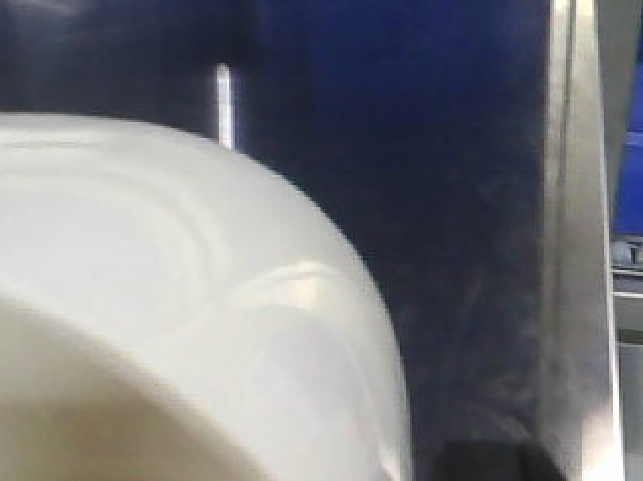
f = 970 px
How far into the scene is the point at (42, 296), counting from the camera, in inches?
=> 3.5 in
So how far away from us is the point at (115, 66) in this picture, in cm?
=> 49.8 cm
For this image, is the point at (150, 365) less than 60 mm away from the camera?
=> No
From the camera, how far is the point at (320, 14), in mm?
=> 516 mm
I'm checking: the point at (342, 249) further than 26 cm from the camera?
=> No
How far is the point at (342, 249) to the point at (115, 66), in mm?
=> 386 mm
